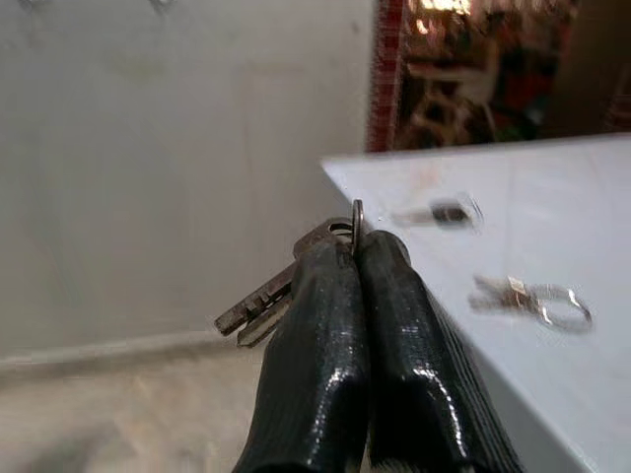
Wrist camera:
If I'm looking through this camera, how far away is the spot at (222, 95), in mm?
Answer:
~888 millimetres.
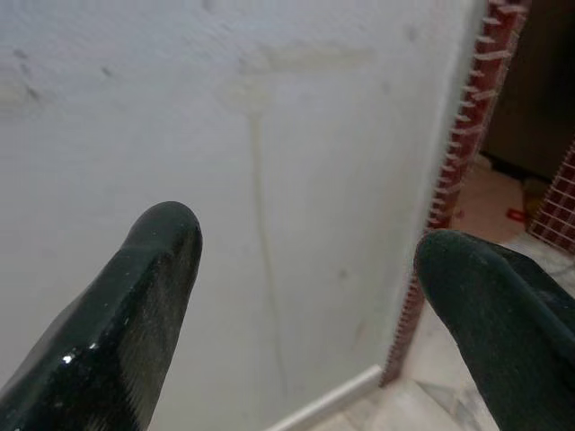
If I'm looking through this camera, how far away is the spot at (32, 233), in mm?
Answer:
~306 millimetres.
